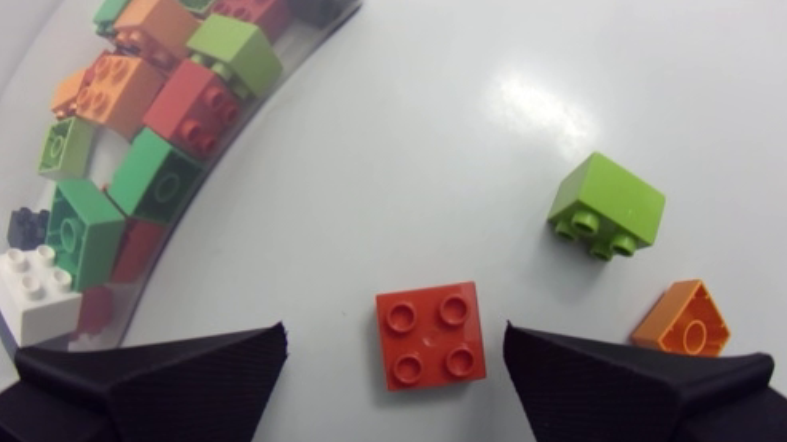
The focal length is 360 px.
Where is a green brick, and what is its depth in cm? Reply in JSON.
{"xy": [609, 206], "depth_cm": 9.8}
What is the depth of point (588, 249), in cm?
12.5
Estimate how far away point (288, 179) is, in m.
0.141
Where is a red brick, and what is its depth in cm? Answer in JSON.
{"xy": [433, 335], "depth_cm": 10.9}
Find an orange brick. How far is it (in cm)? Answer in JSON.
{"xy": [680, 319], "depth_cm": 10.4}
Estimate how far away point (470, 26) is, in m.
0.145
